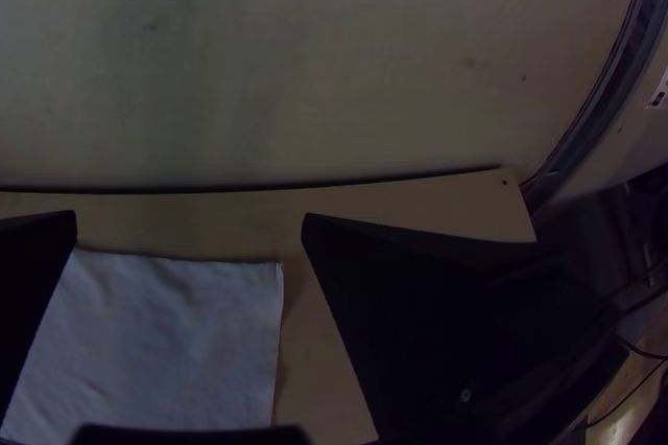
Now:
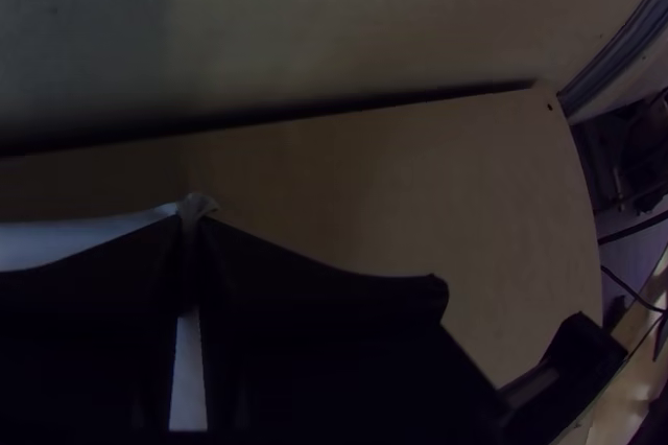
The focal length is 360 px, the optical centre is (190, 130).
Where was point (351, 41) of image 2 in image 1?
[348, 141]
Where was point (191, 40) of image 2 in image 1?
[266, 138]
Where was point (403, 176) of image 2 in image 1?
[379, 219]
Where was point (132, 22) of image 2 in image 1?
[240, 127]
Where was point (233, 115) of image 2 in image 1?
[284, 181]
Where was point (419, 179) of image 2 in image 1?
[390, 221]
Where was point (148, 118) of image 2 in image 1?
[237, 179]
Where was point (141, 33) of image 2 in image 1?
[243, 133]
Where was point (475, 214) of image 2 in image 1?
hidden
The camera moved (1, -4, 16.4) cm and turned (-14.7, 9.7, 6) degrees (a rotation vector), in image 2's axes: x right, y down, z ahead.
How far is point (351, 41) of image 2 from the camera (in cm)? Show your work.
Match in image 1: (348, 141)
Lens distortion: too large to triangulate
Depth: about 16.2 cm
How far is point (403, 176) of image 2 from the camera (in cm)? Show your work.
Match in image 1: (379, 219)
Lens distortion: too large to triangulate
Depth: about 17.9 cm
